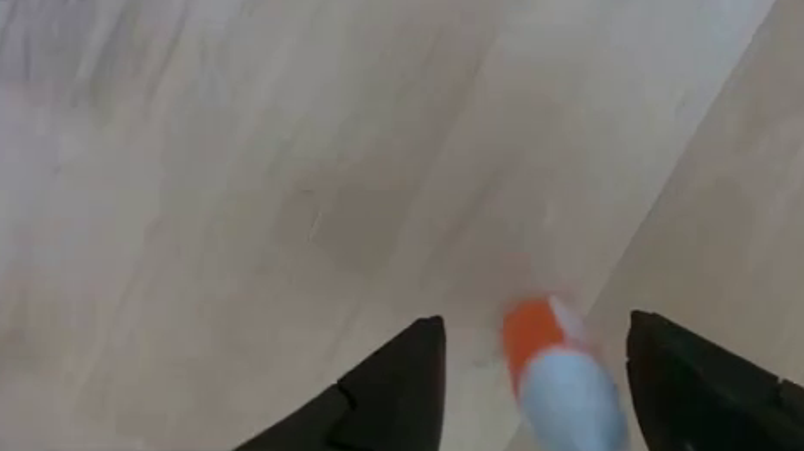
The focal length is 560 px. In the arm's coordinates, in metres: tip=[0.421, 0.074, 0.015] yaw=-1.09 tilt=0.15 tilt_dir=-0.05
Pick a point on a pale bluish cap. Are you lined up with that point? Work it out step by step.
Pale bluish cap: at (559, 391)
Where the gripper would land: (522, 306)
Offset right in the image ≈ 0.003 m
Offset up in the image ≈ -0.009 m
Image right, in the arm's axes = (cos(yaw), sin(yaw)) = (cos(-1.09), sin(-1.09)) = (0.462, -0.887)
Image up, in the arm's axes = (-sin(yaw), cos(yaw)) = (0.887, 0.462)
Move = offset right × image right + offset up × image up = 0.003 × (0.462, -0.887) + (-0.009) × (0.887, 0.462) = (-0.007, -0.007) m
Goal = tip + move = (0.421, 0.074) + (-0.007, -0.007) = (0.414, 0.067) m
Distance to move = √((-0.007)² + (-0.007)²) = 0.010 m
Lined up (within 0.02 m)? 0.010 < 0.02, so yes
